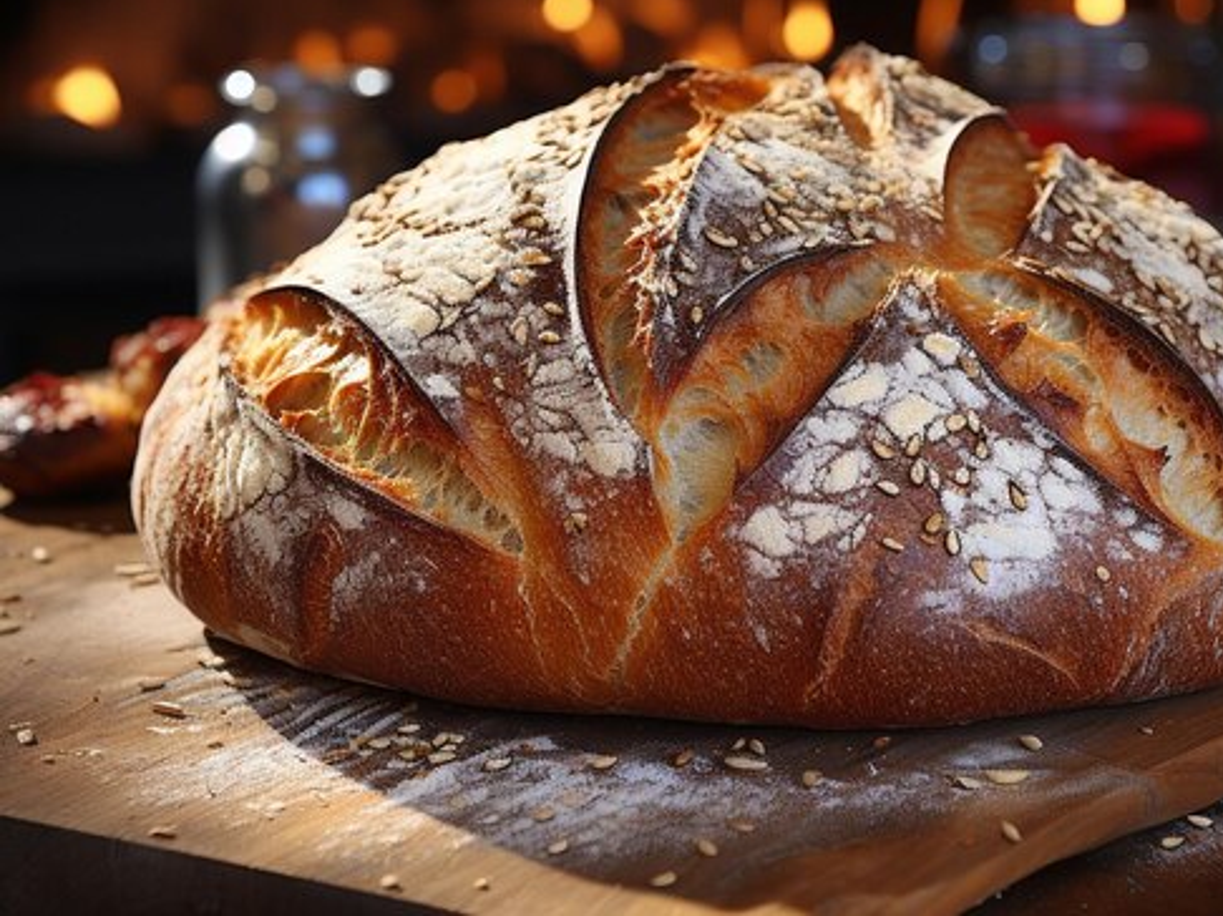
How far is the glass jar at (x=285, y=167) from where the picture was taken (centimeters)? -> About 99.2 centimeters from the camera.
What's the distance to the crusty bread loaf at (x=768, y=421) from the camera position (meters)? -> Roughly 0.714 meters.
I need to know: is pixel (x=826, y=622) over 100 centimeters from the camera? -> No
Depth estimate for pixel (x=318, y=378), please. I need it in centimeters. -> Roughly 73.5 centimeters from the viewpoint.
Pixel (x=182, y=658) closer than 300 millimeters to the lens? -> No
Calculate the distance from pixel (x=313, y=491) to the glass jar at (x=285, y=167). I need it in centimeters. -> They're about 29.2 centimeters apart.
